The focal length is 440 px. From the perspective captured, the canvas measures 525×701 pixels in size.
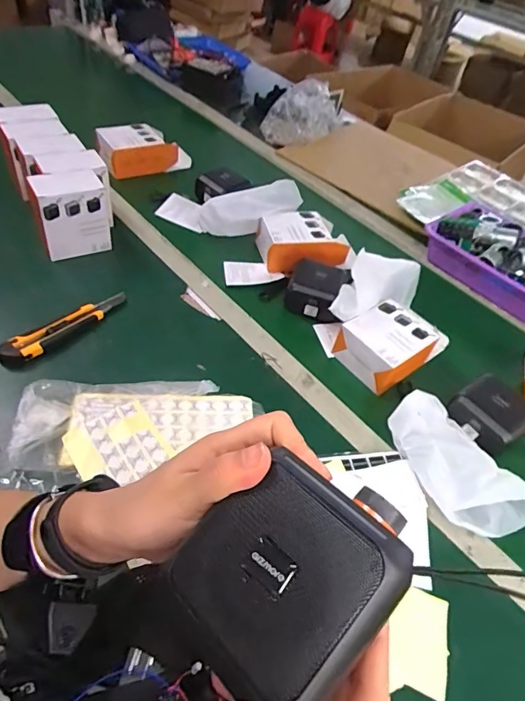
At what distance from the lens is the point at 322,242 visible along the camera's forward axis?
2.565 ft

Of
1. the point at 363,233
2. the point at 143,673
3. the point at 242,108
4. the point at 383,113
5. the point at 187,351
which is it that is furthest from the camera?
the point at 383,113

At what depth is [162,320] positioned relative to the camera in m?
0.678

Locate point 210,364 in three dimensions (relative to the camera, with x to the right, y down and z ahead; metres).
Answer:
(-0.072, 0.020, 0.614)

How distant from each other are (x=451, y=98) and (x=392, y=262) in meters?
1.706

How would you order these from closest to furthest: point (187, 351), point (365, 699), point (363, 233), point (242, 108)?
point (365, 699)
point (187, 351)
point (363, 233)
point (242, 108)

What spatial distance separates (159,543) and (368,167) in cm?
113.7

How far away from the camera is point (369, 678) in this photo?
195 mm

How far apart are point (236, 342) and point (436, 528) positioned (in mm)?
352

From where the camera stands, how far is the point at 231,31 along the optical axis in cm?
221.5

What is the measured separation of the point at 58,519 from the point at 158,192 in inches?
30.42

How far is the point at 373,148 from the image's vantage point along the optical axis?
3.836 ft

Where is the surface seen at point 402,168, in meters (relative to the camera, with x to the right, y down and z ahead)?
(0.362, -0.470, 1.151)

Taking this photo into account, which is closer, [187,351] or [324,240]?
[187,351]

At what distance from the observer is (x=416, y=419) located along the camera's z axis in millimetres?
564

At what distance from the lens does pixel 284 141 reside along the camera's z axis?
119.0 centimetres

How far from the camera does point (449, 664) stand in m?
0.417

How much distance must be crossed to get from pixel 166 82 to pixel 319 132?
51.1 cm

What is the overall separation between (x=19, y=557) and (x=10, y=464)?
0.190m

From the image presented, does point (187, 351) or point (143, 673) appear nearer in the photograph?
point (143, 673)

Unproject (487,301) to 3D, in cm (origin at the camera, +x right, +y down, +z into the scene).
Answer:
(42.3, -9.2, 83.5)

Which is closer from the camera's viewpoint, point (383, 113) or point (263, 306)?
point (263, 306)

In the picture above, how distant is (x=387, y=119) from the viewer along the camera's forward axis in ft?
5.527
